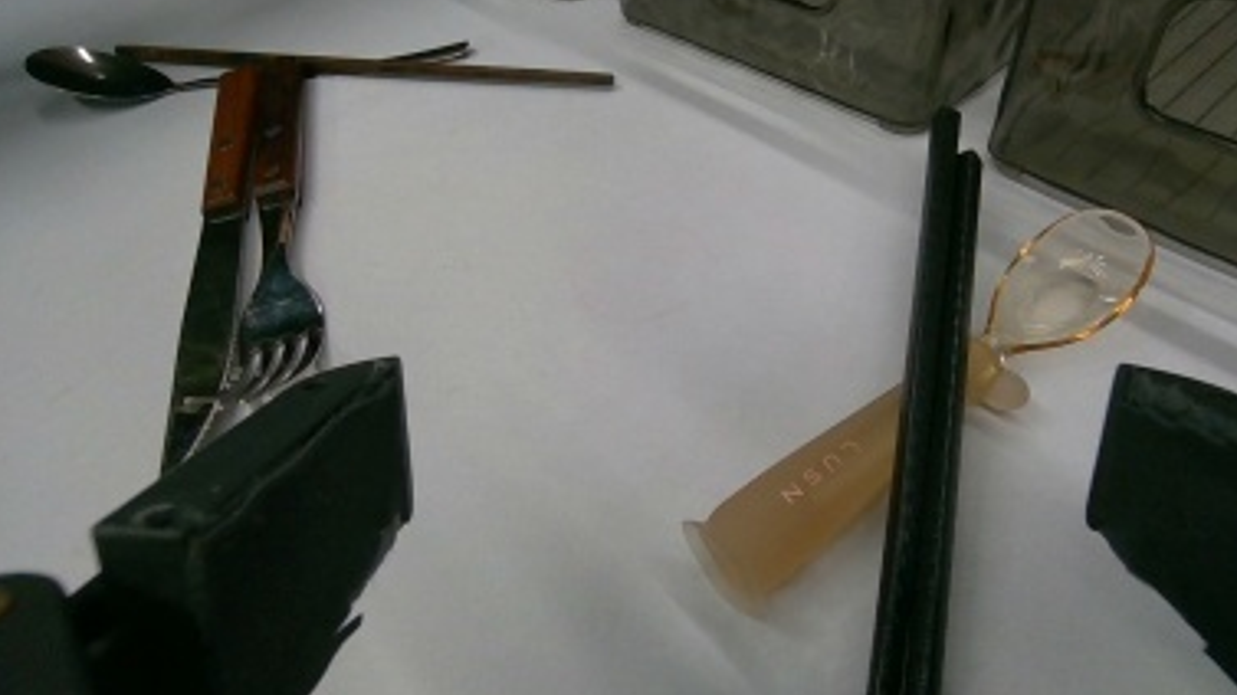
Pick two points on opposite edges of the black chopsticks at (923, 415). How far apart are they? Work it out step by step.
Physical span ≈ 1.2 cm
Edge pixels: (901, 413), (960, 420)
Span in pixels = √((960 − 901)² + (420 − 413)²) = 59 px
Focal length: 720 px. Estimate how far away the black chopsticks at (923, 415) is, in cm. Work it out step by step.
Distance from the camera = focal length × physical span / span in pixels = 720 × 1.2 / 59 = 14.6 cm
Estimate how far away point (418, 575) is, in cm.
14.7
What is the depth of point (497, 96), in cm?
27.2
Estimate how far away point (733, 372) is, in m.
0.173
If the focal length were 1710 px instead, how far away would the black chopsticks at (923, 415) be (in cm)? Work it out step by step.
Distance from the camera = focal length × physical span / span in pixels = 1710 × 1.2 / 59 = 34.8 cm
